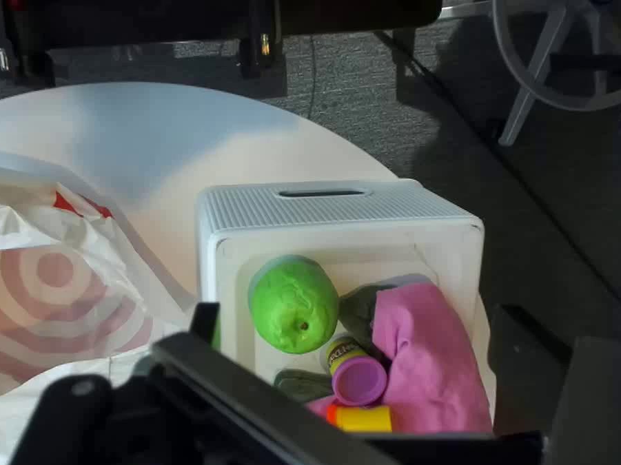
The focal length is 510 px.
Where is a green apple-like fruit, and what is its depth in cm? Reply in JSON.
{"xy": [294, 304], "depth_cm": 41.7}
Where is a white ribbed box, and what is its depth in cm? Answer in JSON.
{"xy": [342, 207], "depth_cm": 50.4}
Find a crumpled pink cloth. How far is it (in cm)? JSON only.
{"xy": [432, 366], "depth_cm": 44.3}
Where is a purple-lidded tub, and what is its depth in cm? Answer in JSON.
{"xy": [358, 381], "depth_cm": 46.2}
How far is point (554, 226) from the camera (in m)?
1.453
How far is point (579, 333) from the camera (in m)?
1.589
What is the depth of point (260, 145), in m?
0.586
